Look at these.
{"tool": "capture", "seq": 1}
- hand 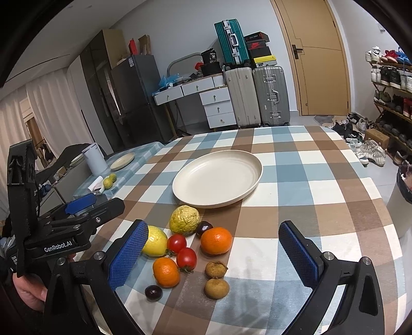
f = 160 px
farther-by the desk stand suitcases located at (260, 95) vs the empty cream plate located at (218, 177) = 119 centimeters
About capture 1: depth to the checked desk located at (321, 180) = 27 centimeters
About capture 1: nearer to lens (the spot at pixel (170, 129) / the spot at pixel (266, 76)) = The spot at pixel (266, 76)
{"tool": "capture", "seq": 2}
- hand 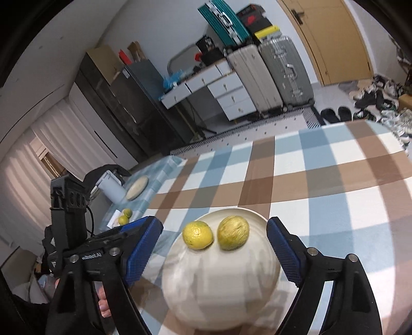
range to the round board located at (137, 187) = 94 centimeters
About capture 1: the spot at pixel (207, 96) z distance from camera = 172 centimeters
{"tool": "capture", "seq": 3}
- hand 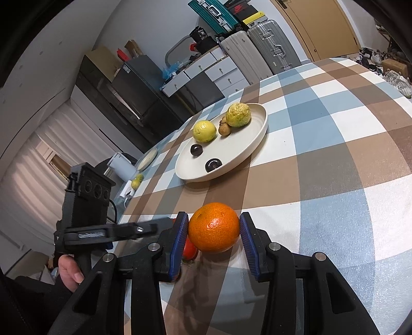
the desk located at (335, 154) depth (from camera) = 13 centimeters
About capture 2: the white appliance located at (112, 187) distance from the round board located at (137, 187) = 25 centimeters
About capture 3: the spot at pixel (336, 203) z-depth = 11 centimeters
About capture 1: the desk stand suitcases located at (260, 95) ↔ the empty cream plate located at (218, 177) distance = 161 centimeters
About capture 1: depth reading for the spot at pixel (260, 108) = 167 centimeters
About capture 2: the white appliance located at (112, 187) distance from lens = 98 centimeters
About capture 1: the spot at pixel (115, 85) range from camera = 182 centimeters
